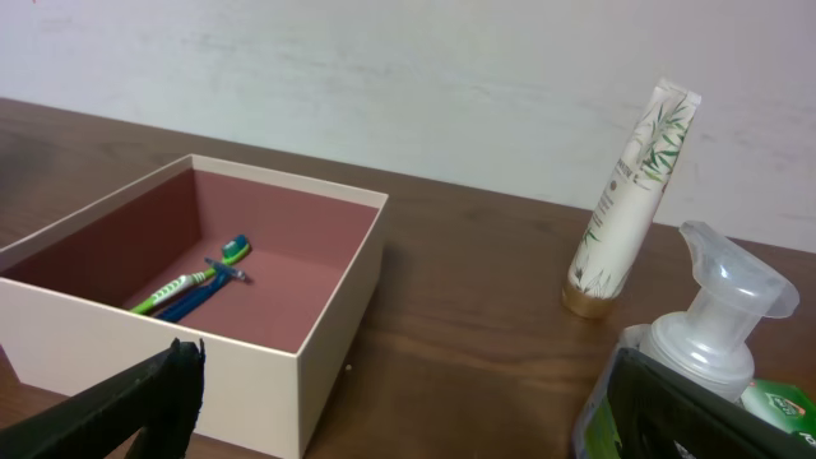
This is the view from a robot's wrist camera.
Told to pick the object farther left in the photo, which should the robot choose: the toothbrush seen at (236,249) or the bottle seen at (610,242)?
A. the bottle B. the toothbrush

B

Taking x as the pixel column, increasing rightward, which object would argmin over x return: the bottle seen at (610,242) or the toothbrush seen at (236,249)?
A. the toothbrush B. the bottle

A

